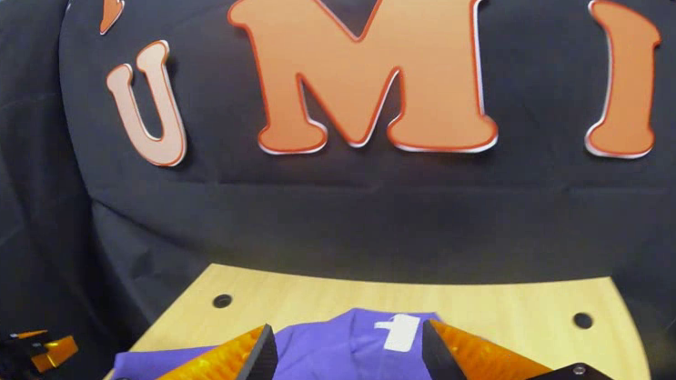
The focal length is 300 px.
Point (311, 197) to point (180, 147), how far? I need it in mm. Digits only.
281
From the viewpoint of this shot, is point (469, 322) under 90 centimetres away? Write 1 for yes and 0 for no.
1
